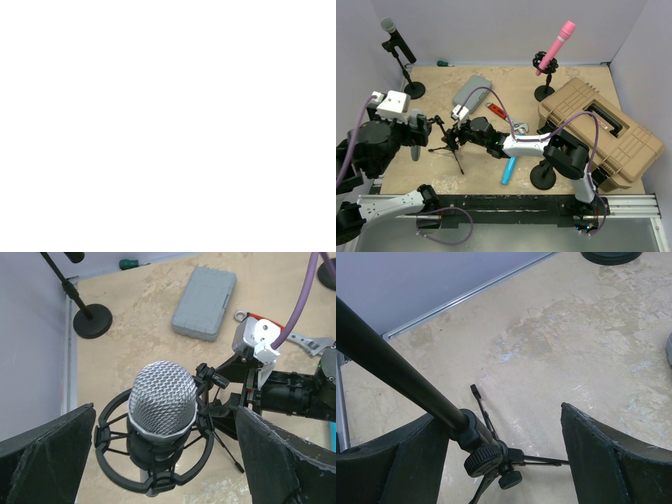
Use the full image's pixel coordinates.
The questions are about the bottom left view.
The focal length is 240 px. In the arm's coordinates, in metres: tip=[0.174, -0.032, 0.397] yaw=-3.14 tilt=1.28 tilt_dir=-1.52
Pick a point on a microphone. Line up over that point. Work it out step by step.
Microphone: pixel (164, 399)
Where the gripper would land: (167, 411)
Offset right in the image ≈ -0.002 m
Offset up in the image ≈ 0.007 m
Image right, in the arm's axes = (cos(yaw), sin(yaw)) = (cos(-3.14), sin(-3.14)) = (-1.000, -0.002)
Image up, in the arm's axes = (-sin(yaw), cos(yaw)) = (0.002, -1.000)
Move = offset right × image right + offset up × image up = -0.002 × (-1.000, -0.002) + 0.007 × (0.002, -1.000) = (0.002, -0.007) m
Goal = tip + move = (0.174, -0.032) + (0.002, -0.007) = (0.176, -0.039) m
Distance to move = √(0.002² + (-0.007)²) = 0.007 m
Lined up before moving (within 0.02 m)? 0.007 < 0.02, so yes
